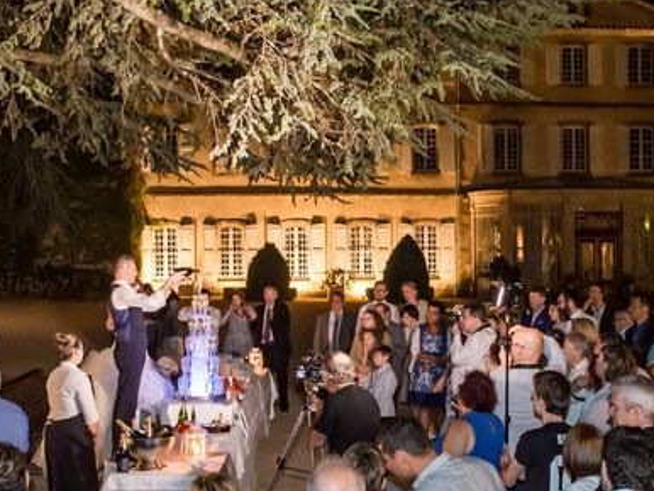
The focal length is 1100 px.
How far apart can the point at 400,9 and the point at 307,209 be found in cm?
3424

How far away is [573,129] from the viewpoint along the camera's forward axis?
146ft

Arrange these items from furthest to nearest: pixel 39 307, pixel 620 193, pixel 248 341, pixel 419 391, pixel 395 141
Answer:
1. pixel 620 193
2. pixel 39 307
3. pixel 248 341
4. pixel 419 391
5. pixel 395 141

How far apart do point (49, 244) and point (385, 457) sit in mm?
33579

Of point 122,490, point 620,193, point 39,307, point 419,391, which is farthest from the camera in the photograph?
point 620,193

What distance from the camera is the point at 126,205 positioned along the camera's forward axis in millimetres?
38054

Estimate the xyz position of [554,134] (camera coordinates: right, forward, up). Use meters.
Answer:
(9.17, 44.25, 4.47)

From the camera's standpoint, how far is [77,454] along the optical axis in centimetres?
913

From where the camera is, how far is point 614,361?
780cm

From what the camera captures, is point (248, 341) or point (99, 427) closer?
point (99, 427)

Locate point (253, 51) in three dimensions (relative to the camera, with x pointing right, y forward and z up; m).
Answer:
(-0.63, 9.50, 1.65)

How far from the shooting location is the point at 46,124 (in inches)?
789

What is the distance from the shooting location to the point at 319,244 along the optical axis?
43560mm

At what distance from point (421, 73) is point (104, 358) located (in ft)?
13.7

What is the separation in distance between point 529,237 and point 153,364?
34337 millimetres

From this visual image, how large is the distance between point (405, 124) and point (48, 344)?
16.6 m

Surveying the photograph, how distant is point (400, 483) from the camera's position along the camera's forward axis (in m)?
5.12

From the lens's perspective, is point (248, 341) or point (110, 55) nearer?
point (110, 55)

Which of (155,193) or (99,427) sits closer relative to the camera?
(99,427)

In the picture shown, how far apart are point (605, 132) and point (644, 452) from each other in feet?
136

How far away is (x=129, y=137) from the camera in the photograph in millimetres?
11471

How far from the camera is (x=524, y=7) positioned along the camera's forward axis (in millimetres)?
9813

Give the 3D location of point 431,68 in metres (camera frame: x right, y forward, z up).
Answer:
(0.89, 9.40, 1.51)
